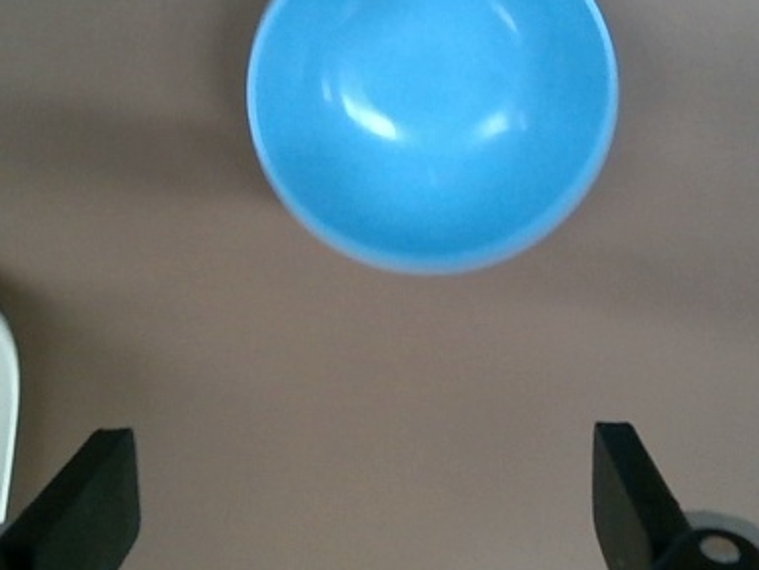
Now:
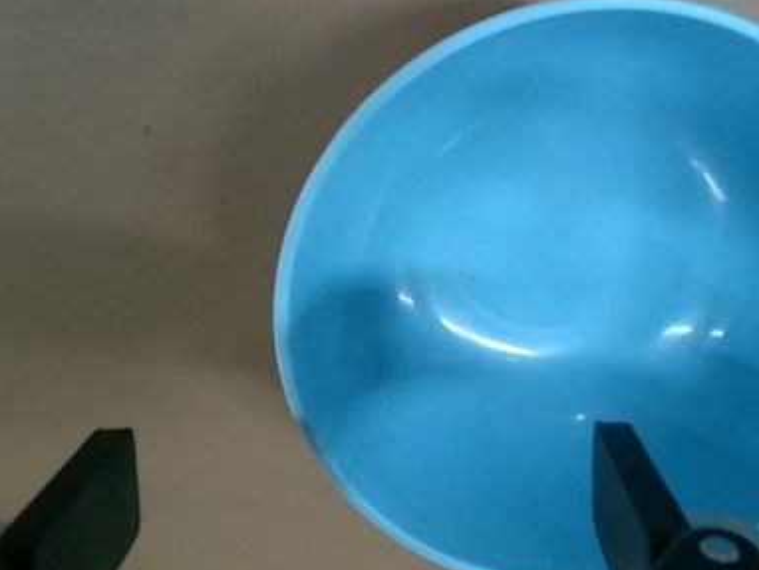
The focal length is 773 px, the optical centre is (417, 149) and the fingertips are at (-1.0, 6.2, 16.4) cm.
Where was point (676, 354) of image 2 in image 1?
[498, 132]
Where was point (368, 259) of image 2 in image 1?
[305, 77]
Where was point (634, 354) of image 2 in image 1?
[472, 133]
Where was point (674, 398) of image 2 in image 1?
[496, 157]
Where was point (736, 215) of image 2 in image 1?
[529, 49]
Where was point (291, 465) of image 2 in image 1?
[267, 241]
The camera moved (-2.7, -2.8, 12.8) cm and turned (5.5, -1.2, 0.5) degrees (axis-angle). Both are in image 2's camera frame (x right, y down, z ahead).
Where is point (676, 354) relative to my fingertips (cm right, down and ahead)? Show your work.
Match in image 1: (498, 132)
Lens distortion: small
Without the rotation = (498, 132) rotated by (-5.5, 1.2, -0.5) degrees = (515, 206)
Parallax in x = 515 − 676 = -161 px
Pixels from centre = 515 − 417 = 98 px
Depth = (focal length × move right − pixels from centre × move ahead) ÷ parallax = (773 × (-2.7) − 98 × 12.8) ÷ (-161) = (-2087.1 − 1254.4) ÷ (-161) = -3341.5 ÷ (-161) = 20.8 cm
Right of the camera = (x − centre x) × depth ÷ focal length = (676 − 417) × 20.8 ÷ 773 = 7.0 cm
Down from the camera = (y − centre y) × depth ÷ focal length = (354 − 149) × 20.8 ÷ 773 = 5.5 cm
Offset = (right, down, depth) − fingertips = (7.0, 5.5, 20.8) − (-1.0, 6.2, 16.4) = (8.0, -0.7, 4.4) cm
If I closed now, would that point be between the fingertips? no
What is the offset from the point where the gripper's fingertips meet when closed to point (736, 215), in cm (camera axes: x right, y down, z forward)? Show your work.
Match in image 1: (529, 49)
Lens distortion: small
Without the rotation = (529, 49) rotated by (-5.5, 1.2, -0.5) degrees = (544, 123)
Parallax in x = 544 − 736 = -192 px
Pixels from centre = 544 − 417 = 127 px
Depth = (focal length × move right − pixels from centre × move ahead) ÷ parallax = (773 × (-2.7) − 127 × 12.8) ÷ (-192) = (-2087.1 − 1625.6) ÷ (-192) = -3712.7 ÷ (-192) = 19.3 cm
Right of the camera = (x − centre x) × depth ÷ focal length = (736 − 417) × 19.3 ÷ 773 = 8.0 cm
Down from the camera = (y − centre y) × depth ÷ focal length = (215 − 149) × 19.3 ÷ 773 = 1.6 cm
Offset = (right, down, depth) − fingertips = (8.0, 1.6, 19.3) − (-1.0, 6.2, 16.4) = (9.0, -4.6, 2.9) cm
If I closed now, would that point be between the fingertips? no
